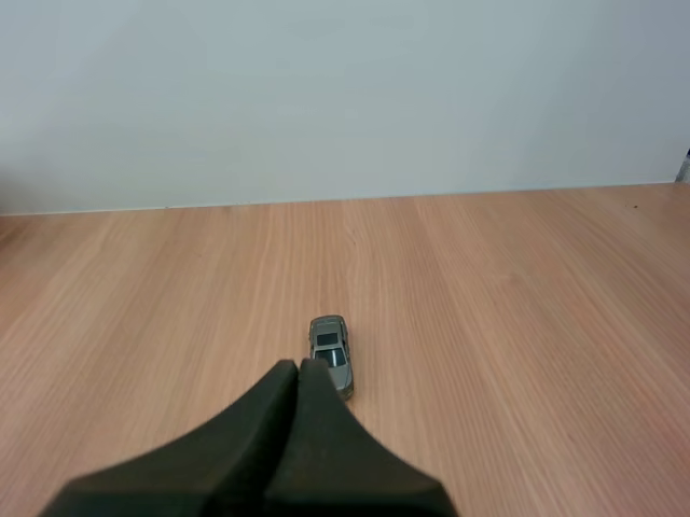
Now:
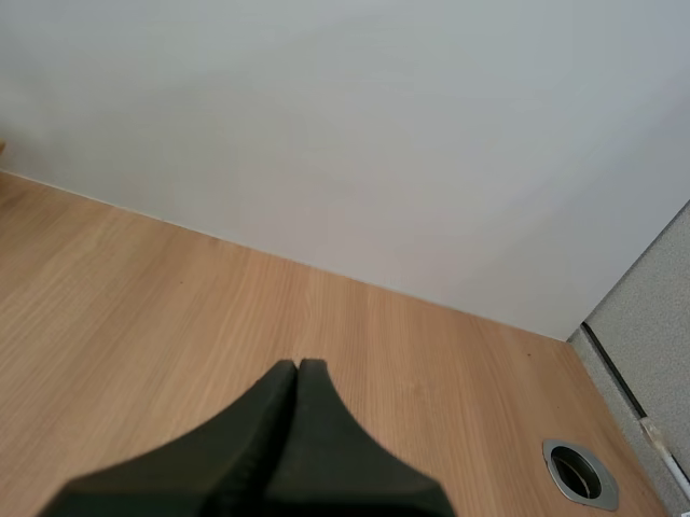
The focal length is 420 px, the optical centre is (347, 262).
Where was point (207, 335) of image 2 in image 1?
[242, 296]
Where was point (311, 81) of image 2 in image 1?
out of view
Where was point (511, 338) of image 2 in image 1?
[605, 198]
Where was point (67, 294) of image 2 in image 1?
[77, 303]
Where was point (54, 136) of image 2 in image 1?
[22, 155]
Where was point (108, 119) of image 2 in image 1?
[64, 111]
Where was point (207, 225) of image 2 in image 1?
[213, 195]
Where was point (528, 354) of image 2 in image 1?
[635, 207]
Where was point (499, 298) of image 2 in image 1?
[573, 156]
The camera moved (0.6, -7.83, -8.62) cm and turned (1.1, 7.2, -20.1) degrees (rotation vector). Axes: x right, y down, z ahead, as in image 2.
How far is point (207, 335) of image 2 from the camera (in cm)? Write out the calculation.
In image 1: (242, 296)
Lens distortion: small
Corrected for the turn = (242, 296) rotated by (-1.1, -7.2, 20.1) degrees = (178, 256)
Shift in y = 256 - 335 = -79 px
Pixels from centre = 256 - 262 = -6 px
Depth = (focal length * move down - pixels from centre * move ahead) / shift = (420 * (-7.83) - (-6) * (-8.62)) / (-79) = (-3288.6 - 51.72) / (-79) = -3340.32 / (-79) = 42.3 cm
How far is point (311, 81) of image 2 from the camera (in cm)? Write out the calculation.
In image 1: out of view, so can't triangulate
Depth ~ 43.7 cm
